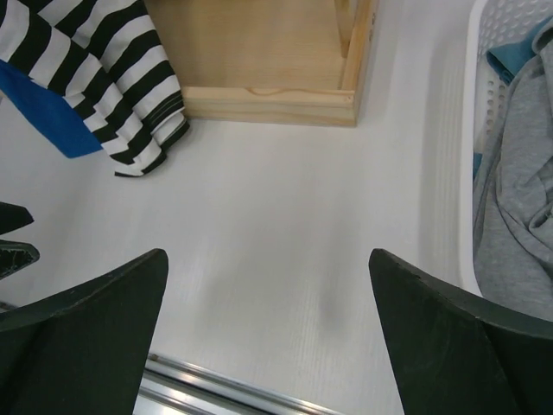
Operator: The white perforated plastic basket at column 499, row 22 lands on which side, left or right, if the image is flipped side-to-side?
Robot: left
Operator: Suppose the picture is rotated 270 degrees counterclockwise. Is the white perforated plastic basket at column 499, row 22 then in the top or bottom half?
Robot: bottom
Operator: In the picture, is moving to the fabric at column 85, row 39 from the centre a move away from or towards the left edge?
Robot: towards
